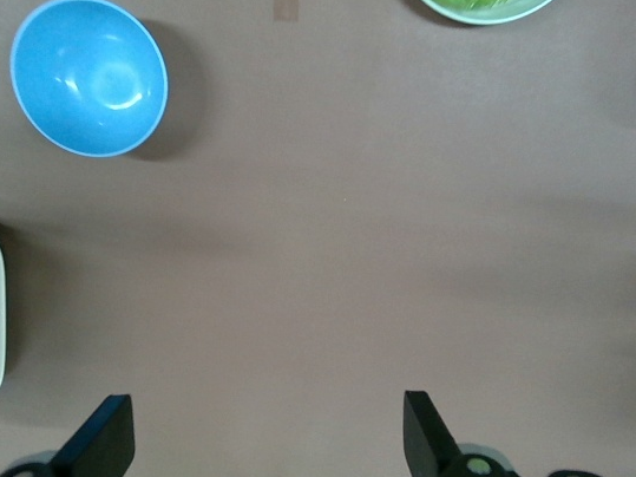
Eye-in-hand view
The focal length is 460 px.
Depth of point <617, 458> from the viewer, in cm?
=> 62.8
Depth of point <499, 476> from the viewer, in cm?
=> 10.3
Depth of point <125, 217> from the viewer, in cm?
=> 48.4
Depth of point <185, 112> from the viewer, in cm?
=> 45.5
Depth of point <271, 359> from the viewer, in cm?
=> 54.8
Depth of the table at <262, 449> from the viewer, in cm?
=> 58.9
